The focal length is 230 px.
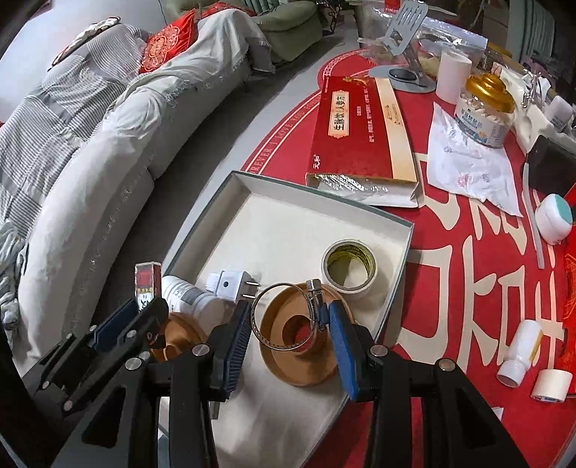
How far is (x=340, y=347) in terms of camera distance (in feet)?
0.277

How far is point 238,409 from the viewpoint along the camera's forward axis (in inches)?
6.48

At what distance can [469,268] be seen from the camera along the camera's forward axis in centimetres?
18.3

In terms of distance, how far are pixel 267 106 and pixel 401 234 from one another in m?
1.213

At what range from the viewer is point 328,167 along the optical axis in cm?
24.8

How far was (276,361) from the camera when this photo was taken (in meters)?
0.170

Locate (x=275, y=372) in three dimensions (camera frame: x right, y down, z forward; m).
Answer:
(-0.010, 0.109, 0.160)

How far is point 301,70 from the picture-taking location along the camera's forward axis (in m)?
1.347

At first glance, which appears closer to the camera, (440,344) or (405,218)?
(440,344)

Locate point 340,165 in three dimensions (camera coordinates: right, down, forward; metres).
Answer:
(0.058, -0.076, 0.245)

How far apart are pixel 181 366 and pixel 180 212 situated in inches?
36.78

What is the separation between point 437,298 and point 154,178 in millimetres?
962

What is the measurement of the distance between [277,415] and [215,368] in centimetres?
14.3

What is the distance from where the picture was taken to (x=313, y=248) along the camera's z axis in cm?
22.8

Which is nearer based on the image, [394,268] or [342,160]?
[394,268]

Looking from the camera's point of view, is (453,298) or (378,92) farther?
(378,92)

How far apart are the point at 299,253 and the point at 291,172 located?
0.114 m

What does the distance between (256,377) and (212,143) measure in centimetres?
112.5

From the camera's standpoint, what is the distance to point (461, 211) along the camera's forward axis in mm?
213

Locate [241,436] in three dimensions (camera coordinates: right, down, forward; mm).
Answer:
(-44, 187, 150)

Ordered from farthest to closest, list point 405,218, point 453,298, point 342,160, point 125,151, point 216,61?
point 216,61 > point 125,151 > point 342,160 > point 405,218 > point 453,298

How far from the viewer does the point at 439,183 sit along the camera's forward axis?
0.233 metres

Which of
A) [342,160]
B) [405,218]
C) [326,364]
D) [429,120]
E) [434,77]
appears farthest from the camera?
[434,77]
